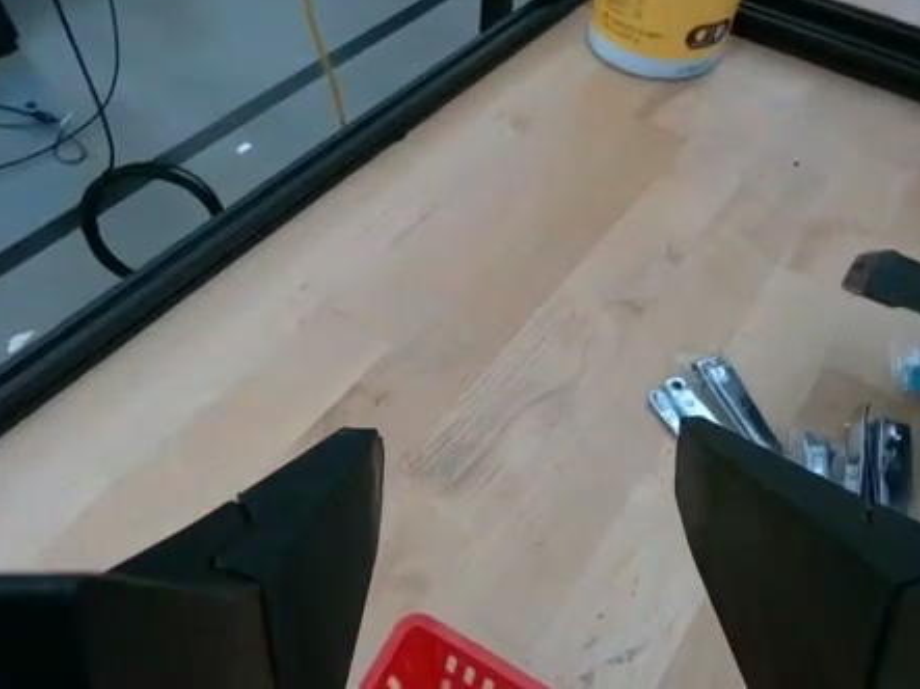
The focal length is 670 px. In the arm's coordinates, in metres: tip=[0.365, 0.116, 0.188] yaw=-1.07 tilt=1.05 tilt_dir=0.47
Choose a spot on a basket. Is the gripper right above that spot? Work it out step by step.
Basket: pixel (428, 658)
Where the gripper would land: (474, 660)
Offset right in the image ≈ -0.015 m
Offset up in the image ≈ 0.002 m
Image right, in the arm's axes = (cos(yaw), sin(yaw)) = (cos(-1.07), sin(-1.07)) = (0.480, -0.877)
Image up, in the arm's axes = (-sin(yaw), cos(yaw)) = (0.877, 0.480)
Move = offset right × image right + offset up × image up = -0.015 × (0.480, -0.877) + 0.002 × (0.877, 0.480) = (-0.005, 0.014) m
New position = tip + move = (0.365, 0.116) + (-0.005, 0.014) = (0.360, 0.130) m
Length of the move = √((-0.005)² + 0.014²) = 0.015 m
Lined up (within 0.02 m)? 0.015 < 0.02, so yes
